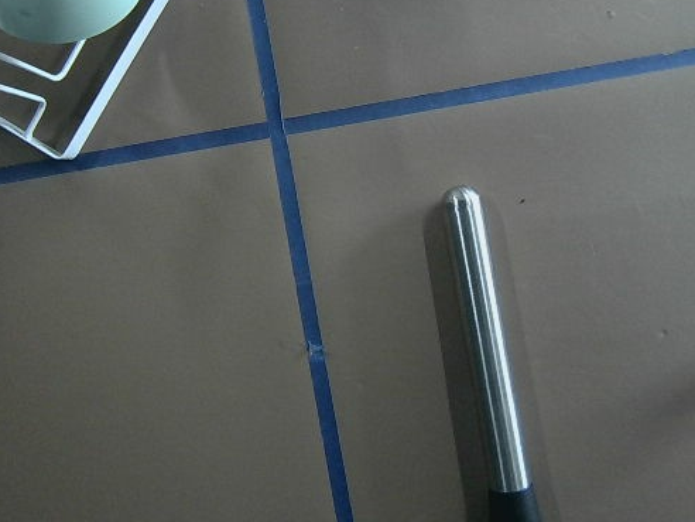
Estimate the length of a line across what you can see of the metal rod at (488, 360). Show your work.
Physical span ≈ 17.4 cm
Endpoints: (459, 186), (511, 490)
Span in the image = √((511 − 459)² + (490 − 186)²) = 308 px
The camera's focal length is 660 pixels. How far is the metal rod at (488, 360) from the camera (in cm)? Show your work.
Distance from the camera = focal length × physical span / span in the image = 660 × 17.4 / 308 = 37.3 cm
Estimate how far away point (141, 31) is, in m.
0.381
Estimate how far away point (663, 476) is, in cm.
38.9
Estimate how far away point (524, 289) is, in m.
0.388
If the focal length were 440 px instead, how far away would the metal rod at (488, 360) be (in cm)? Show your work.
Distance from the camera = focal length × physical span / span in the image = 440 × 17.4 / 308 = 24.9 cm
